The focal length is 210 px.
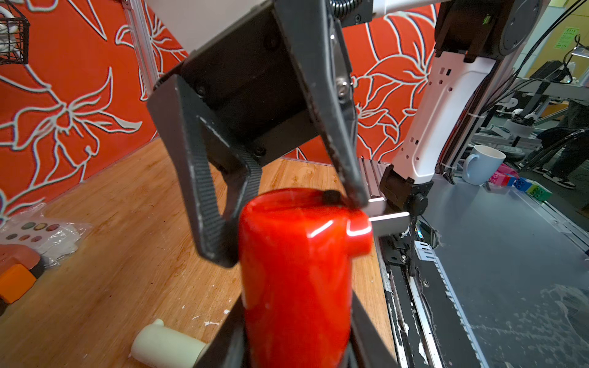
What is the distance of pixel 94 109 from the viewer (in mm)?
545

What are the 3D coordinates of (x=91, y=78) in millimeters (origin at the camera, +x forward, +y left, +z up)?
(529, 532, 241)

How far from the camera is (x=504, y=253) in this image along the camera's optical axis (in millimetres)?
455

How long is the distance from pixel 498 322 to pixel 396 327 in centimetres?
17.7

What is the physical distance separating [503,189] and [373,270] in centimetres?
60.3

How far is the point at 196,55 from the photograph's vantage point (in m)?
0.096

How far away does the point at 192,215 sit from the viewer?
2.80 inches

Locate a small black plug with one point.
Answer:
[332,195]

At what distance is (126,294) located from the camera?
1.046 ft

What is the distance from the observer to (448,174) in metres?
0.684

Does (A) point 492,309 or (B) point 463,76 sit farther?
(A) point 492,309

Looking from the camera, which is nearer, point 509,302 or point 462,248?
point 509,302

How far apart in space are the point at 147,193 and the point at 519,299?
2.617 ft

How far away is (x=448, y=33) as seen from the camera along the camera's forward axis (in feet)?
0.928

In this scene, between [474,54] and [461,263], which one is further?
[461,263]

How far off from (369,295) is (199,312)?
27.4cm

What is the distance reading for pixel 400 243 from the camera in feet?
1.446

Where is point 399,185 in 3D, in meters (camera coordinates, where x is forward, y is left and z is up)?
(0.400, -0.197, -0.014)
